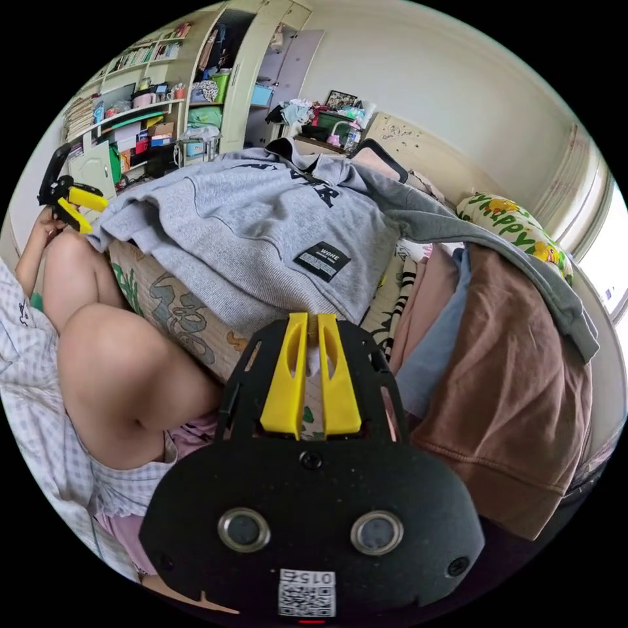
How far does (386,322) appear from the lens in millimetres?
263

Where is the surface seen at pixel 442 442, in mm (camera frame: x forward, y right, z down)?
(117, 115, 112)

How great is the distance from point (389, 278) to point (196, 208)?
35.5 centimetres

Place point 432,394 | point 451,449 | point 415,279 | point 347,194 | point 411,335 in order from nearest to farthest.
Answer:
point 451,449 < point 432,394 < point 411,335 < point 415,279 < point 347,194

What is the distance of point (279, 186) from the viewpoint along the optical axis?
356 mm

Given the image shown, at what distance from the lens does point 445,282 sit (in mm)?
253

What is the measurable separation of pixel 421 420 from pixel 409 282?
0.780ft

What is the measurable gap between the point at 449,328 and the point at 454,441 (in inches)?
5.08

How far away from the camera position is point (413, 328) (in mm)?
226

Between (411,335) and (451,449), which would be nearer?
(451,449)

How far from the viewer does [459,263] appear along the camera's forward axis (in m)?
0.295

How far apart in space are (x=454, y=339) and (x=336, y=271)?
0.171 meters

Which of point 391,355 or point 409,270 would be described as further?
point 409,270

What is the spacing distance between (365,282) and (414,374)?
14.2 centimetres

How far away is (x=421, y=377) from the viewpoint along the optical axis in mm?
169

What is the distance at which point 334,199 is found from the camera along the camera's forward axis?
1.224ft

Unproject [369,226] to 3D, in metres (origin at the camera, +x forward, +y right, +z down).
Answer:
(0.360, 0.119, -0.198)

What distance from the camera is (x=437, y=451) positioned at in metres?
0.115

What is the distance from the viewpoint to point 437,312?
0.731 ft

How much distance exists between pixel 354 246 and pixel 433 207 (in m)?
0.320

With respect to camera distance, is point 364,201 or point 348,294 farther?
point 364,201

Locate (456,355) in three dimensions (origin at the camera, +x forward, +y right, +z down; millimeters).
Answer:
(145, 140, 37)

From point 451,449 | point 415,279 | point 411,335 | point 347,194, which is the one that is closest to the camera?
point 451,449
